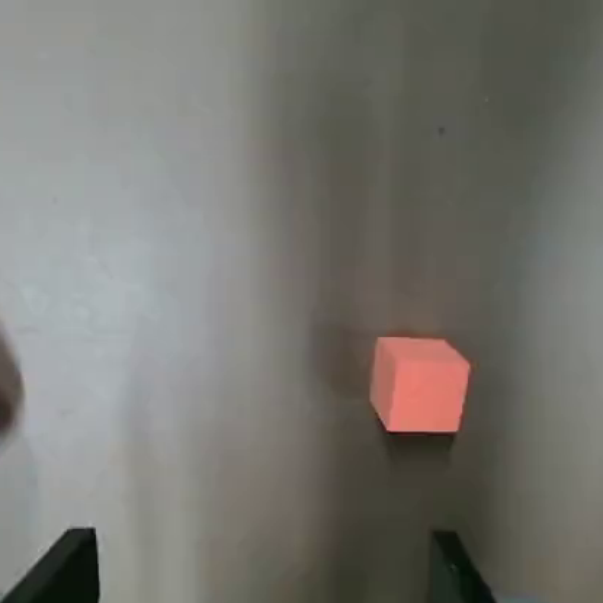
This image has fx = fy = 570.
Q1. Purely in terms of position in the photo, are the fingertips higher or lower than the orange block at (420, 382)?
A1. lower

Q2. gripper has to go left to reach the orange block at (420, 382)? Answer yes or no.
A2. no

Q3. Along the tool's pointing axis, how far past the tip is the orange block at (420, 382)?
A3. 286 millimeters

